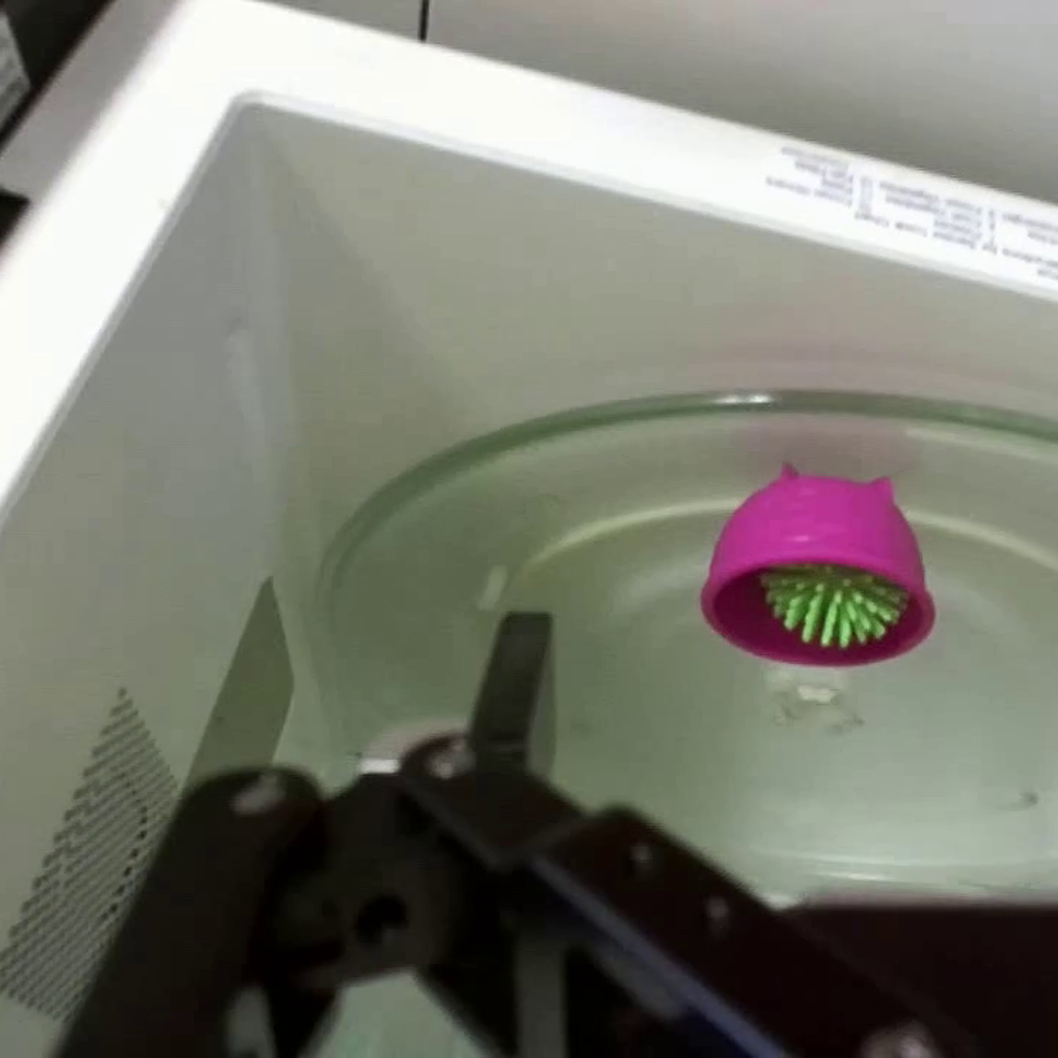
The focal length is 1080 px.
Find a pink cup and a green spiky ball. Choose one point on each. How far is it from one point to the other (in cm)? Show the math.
Pink cup: pixel (813, 519), depth ≈ 27.4 cm
Green spiky ball: pixel (839, 604), depth ≈ 28.8 cm
Difference in the image plane ≈ 2.4 cm
Depth difference = 28.8 − 27.4 = 1.4 cm
Straight-line distance = √(difference in the image plane² + depth difference²) = √(2.4² + 1.4²) = 2.8 cm
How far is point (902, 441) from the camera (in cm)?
27.6
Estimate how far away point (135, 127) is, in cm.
22.5
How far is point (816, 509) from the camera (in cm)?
27.6
